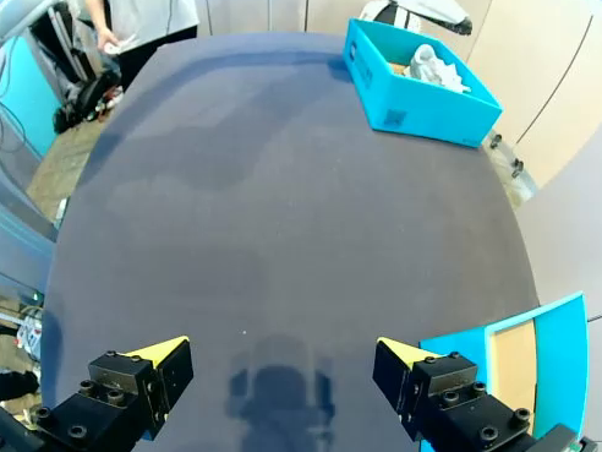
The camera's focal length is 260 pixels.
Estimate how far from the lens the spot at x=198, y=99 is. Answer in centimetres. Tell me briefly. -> Close to 52.3 cm.
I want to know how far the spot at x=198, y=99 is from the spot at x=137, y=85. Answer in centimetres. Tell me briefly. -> Roughly 27.9 cm in a straight line.
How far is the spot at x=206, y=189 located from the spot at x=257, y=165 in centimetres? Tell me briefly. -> Looks like 9.6 cm.
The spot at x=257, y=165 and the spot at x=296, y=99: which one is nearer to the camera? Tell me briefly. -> The spot at x=257, y=165 is closer.
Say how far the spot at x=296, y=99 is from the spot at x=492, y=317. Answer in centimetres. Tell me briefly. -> Straight line: 58.5 cm.
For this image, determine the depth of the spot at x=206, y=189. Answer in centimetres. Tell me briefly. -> The camera is 40.4 cm from the spot at x=206, y=189.
